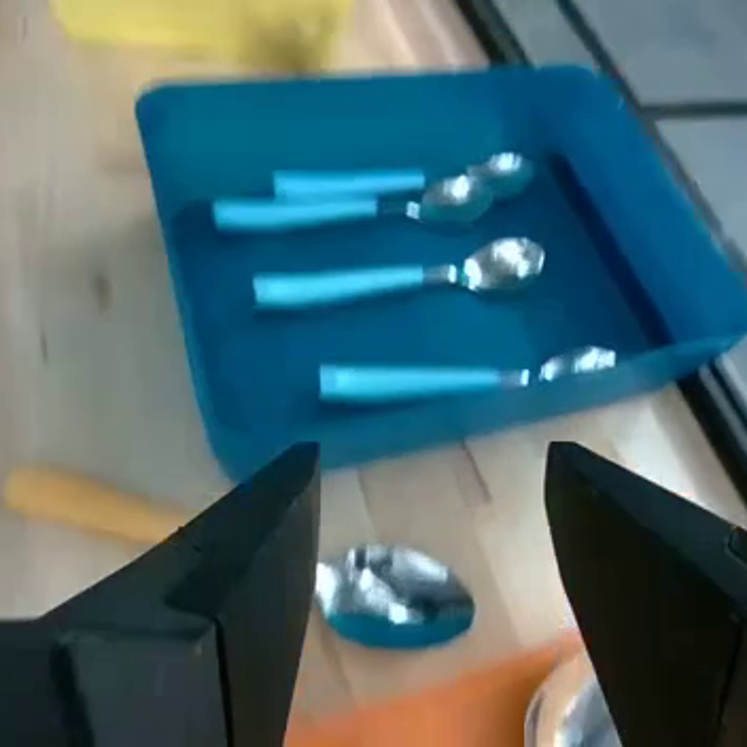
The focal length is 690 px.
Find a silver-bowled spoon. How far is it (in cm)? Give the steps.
Location: (361, 385)
Opposite edges: (319, 386), (615, 365)
Apparent size = sqrt((615 - 319)**2 + (386 - 365)**2) = 297 px
Actual size ~ 12.8 cm
Depth = focal length * actual size / apparent size = 690 * 12.8 / 297 = 29.7 cm
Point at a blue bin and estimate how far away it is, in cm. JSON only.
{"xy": [639, 291], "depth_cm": 38.1}
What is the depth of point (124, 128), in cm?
38.5
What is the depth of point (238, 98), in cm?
33.0
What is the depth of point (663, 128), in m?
1.882
